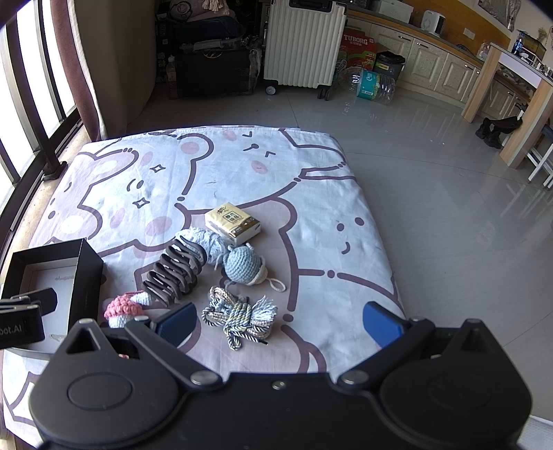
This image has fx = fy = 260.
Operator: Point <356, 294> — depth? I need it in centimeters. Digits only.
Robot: 36.9
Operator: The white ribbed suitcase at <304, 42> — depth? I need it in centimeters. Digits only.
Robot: 90.3
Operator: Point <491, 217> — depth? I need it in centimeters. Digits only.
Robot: 81.9
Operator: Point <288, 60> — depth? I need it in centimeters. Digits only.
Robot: 98.5
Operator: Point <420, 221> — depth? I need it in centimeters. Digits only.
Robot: 73.5
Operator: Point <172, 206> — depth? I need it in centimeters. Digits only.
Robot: 42.7
